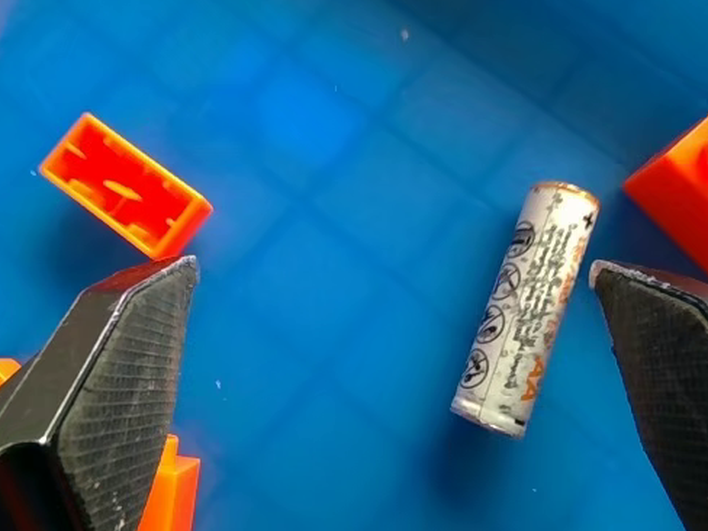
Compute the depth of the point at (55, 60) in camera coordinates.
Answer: Maybe 131 mm.
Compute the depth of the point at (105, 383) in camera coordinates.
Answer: Maybe 65 mm.
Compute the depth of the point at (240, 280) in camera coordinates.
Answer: Maybe 125 mm.
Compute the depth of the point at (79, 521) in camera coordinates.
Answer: Maybe 62 mm.
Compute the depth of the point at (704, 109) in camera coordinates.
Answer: Maybe 130 mm.
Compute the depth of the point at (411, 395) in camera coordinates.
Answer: Maybe 121 mm.
